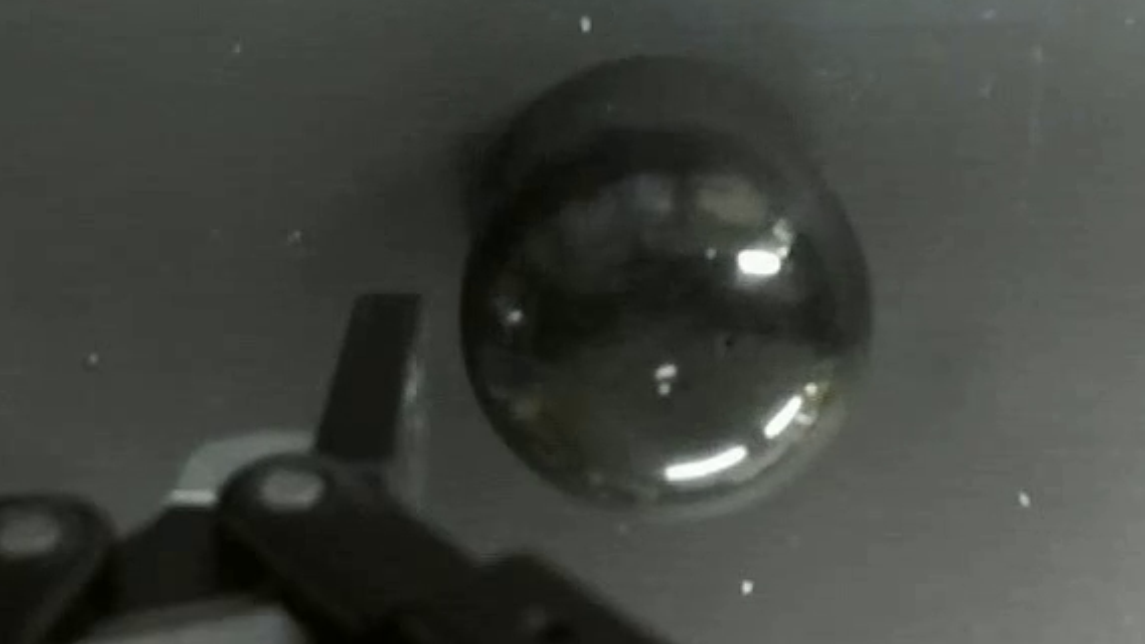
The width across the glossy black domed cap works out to 5.0cm.
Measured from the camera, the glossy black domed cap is 17.5cm away.
